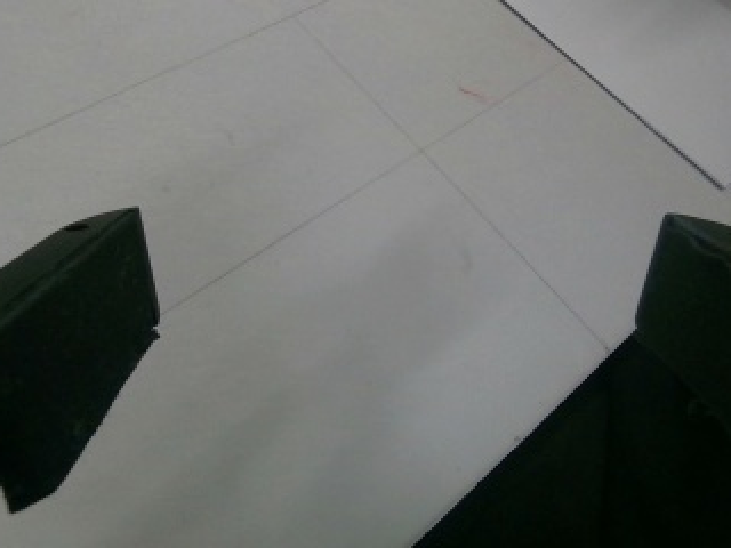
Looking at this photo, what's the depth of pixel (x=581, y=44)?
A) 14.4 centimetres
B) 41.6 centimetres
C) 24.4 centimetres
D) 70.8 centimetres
C) 24.4 centimetres
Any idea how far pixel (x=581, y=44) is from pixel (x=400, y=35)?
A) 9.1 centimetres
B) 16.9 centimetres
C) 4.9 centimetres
A) 9.1 centimetres
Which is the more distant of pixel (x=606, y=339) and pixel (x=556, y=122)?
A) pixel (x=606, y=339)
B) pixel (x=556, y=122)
B) pixel (x=556, y=122)
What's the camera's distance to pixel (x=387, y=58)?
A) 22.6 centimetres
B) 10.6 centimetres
A) 22.6 centimetres
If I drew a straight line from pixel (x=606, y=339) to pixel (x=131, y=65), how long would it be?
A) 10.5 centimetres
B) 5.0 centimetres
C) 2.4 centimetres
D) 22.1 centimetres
D) 22.1 centimetres
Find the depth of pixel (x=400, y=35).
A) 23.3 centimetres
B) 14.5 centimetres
A) 23.3 centimetres
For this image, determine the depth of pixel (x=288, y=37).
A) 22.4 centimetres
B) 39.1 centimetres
A) 22.4 centimetres
